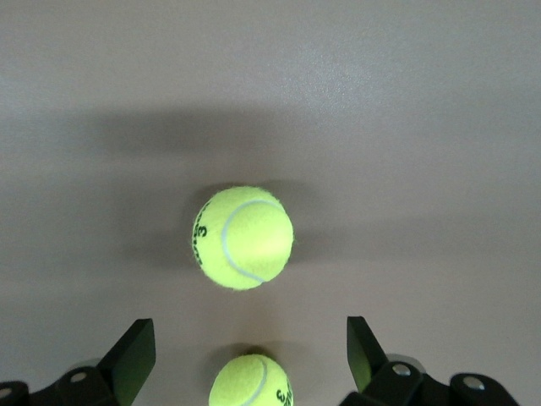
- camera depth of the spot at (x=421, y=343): 11.4 inches.
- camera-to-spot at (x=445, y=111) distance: 9.2 inches.
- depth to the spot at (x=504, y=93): 9.1 inches.
